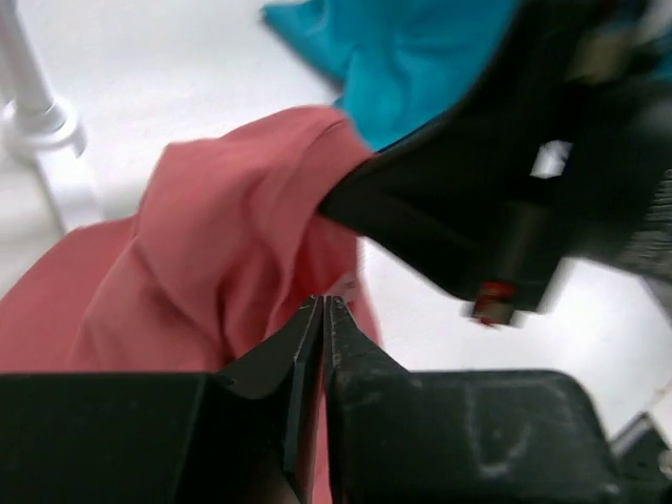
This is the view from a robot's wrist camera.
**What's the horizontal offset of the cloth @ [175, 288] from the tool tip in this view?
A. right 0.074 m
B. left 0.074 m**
B

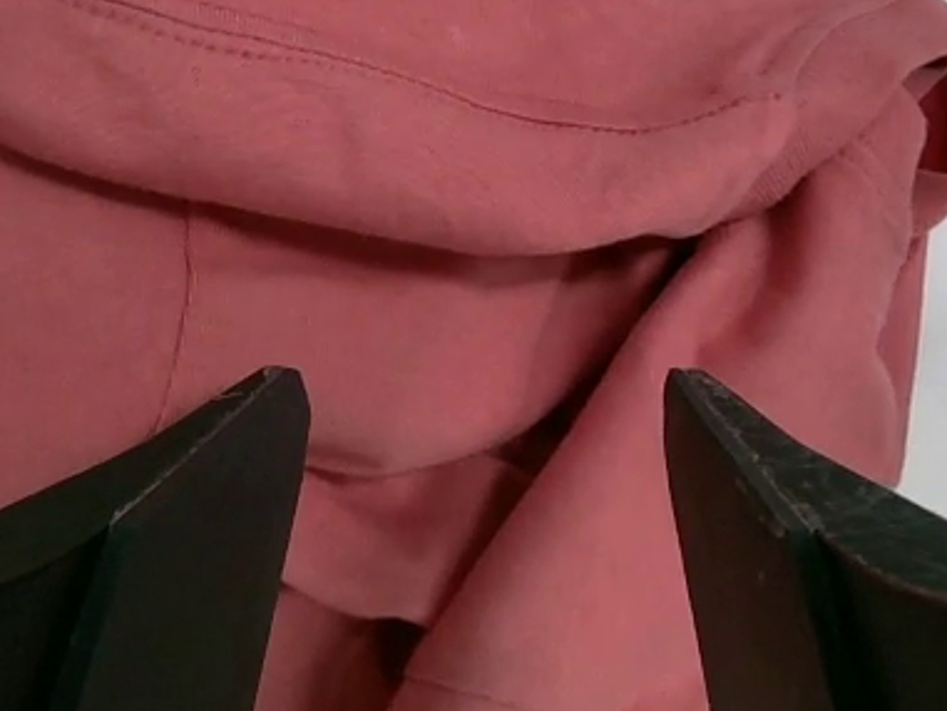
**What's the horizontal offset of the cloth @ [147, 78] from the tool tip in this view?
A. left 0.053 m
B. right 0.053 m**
A

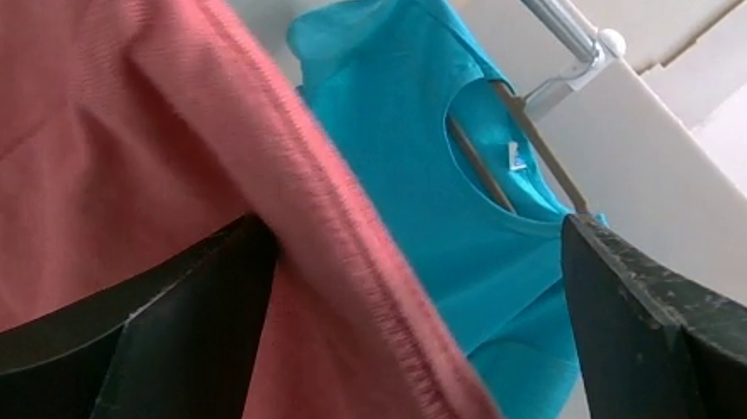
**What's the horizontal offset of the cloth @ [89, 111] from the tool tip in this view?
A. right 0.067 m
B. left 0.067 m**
B

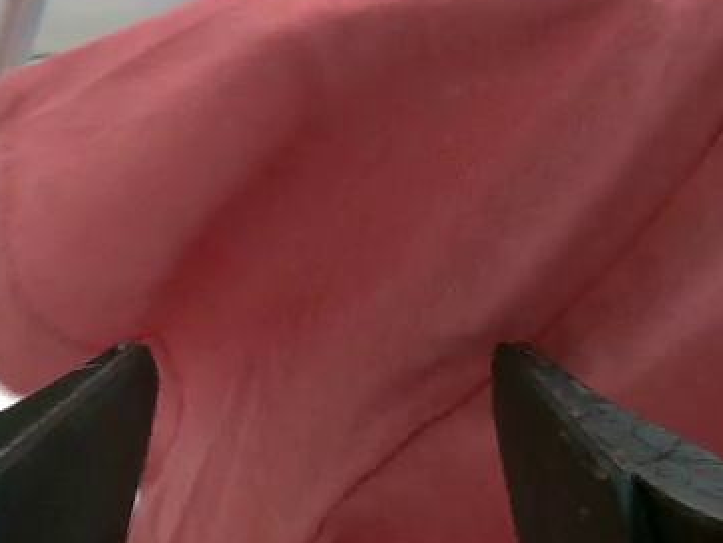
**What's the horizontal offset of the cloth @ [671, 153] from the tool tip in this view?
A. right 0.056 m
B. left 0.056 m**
A

